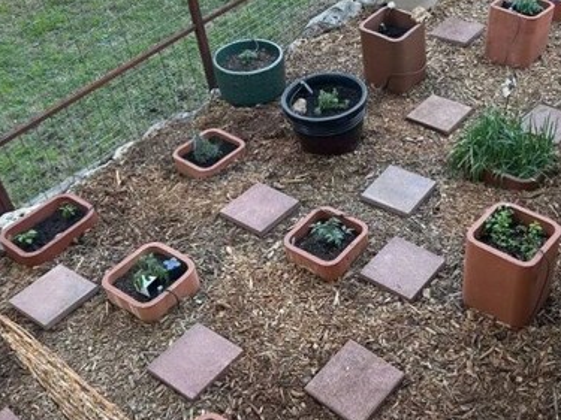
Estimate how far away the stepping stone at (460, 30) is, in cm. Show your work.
Opposite edges: (435, 27), (480, 35)
True size ≈ 32.8 cm
Size in the image = √((480 − 435)² + (35 − 27)²) = 46 px
Focal length ≈ 770 px
Distance from the camera = focal length × true size / size in the image = 770 × 32.8 / 46 = 549.0 cm
